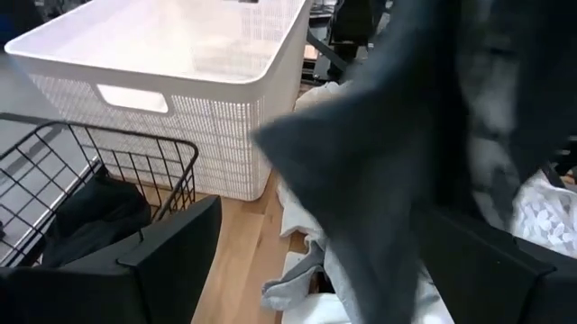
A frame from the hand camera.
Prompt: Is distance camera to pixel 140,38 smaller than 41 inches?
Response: yes

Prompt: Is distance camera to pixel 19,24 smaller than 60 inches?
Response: no

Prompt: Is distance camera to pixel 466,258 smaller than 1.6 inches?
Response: no

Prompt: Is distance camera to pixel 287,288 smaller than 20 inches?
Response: yes

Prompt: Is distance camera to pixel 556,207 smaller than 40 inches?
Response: yes

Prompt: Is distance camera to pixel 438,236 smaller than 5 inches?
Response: yes

